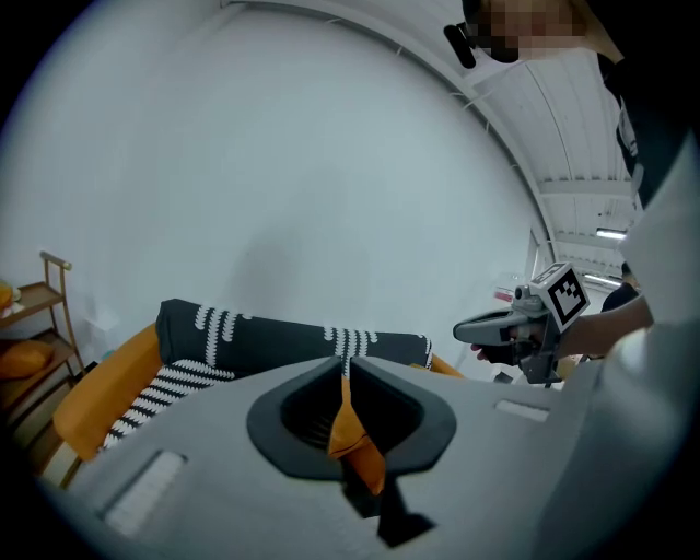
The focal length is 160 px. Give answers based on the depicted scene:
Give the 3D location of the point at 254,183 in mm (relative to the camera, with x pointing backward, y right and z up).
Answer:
(-606, -422, 419)

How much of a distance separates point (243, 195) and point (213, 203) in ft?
0.459

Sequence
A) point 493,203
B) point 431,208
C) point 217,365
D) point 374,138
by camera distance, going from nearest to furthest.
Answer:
point 217,365, point 374,138, point 431,208, point 493,203

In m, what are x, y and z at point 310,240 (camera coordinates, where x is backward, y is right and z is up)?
(-0.737, -0.185, 0.177)

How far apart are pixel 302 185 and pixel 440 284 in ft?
3.435

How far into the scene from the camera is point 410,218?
90.0 cm

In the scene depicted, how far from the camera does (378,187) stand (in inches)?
31.63

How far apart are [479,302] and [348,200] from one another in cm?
148.0

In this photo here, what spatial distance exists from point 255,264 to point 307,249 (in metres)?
0.246

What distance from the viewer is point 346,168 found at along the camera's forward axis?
2.394 ft

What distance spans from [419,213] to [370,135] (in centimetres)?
53.5

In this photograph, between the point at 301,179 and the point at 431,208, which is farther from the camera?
the point at 431,208

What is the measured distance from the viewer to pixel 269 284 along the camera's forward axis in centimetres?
70.9

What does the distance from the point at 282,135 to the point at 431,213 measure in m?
0.941

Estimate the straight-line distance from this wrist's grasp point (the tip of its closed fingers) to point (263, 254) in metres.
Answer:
0.710

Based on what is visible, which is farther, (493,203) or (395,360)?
(493,203)

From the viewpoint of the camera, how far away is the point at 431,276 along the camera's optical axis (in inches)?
40.41

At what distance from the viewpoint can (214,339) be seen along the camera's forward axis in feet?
1.884

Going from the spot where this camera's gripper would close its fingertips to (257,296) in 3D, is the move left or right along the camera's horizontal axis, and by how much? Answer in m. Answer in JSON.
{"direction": "left", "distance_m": 0.435}

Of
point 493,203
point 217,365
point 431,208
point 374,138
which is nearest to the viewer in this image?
point 217,365

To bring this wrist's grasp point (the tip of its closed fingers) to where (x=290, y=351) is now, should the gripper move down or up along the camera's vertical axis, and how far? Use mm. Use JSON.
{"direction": "down", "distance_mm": 288}

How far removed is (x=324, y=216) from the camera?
0.739 metres

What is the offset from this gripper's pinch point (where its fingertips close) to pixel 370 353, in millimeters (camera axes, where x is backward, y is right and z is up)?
(-746, 102, -363)

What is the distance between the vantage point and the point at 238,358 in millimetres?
607

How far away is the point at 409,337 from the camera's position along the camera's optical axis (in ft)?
3.305

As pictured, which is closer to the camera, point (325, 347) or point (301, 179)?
point (301, 179)

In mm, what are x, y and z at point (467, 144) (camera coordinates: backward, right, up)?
(-988, 995, 1135)
